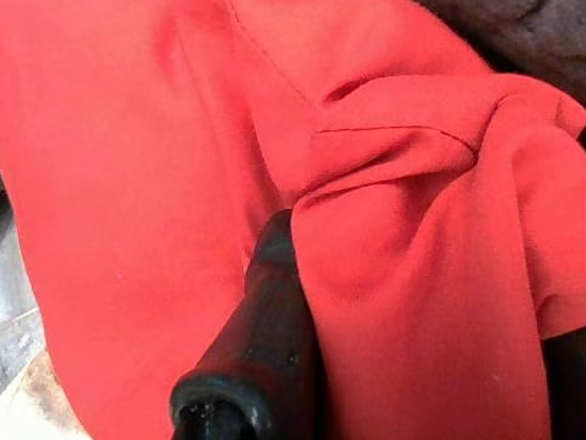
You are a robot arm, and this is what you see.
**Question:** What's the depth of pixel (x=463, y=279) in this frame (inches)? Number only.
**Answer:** 2.4

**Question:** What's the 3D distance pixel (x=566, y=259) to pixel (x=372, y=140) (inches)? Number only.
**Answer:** 1.2

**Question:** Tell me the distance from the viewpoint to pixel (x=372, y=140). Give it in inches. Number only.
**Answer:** 2.8

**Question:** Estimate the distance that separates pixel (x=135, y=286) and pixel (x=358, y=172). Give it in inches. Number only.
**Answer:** 2.9

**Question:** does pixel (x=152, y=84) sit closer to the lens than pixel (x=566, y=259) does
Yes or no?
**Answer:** No

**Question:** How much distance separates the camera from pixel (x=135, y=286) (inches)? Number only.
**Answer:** 4.8

